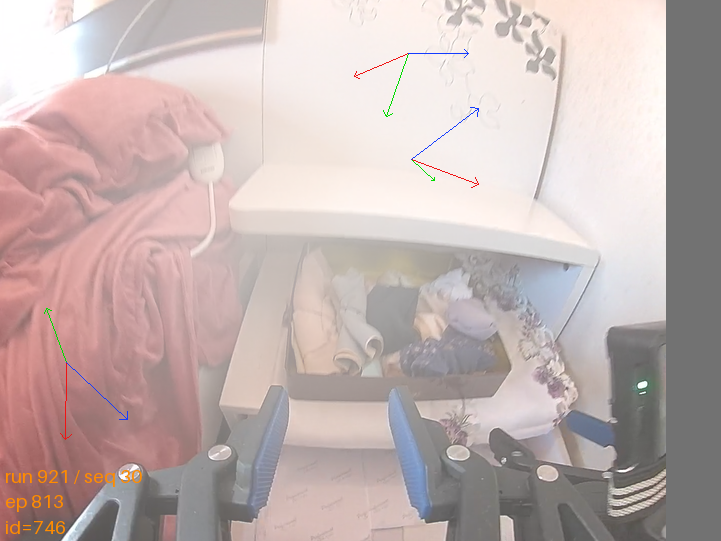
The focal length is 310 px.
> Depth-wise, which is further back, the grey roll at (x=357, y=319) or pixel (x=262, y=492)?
The grey roll at (x=357, y=319) is further.
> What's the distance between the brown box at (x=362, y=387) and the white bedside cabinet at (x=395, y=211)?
About 20.9 centimetres.
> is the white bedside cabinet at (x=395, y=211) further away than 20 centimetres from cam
Yes
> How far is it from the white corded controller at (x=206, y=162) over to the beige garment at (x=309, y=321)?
Just about 29.0 centimetres.
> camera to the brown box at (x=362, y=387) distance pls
33.1 centimetres.
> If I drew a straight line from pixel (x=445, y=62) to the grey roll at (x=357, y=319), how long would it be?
~45.5 centimetres
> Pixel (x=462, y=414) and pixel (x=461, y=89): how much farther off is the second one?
About 11.6 centimetres.
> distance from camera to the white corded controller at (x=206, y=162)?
The white corded controller at (x=206, y=162) sits about 43.2 centimetres away.
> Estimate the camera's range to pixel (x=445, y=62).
I'd say 42.2 centimetres.
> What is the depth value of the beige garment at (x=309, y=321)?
37.6 centimetres.
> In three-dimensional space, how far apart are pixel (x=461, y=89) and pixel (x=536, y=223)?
That's roughly 26.3 centimetres.
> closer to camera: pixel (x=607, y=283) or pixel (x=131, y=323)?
That would be pixel (x=131, y=323).
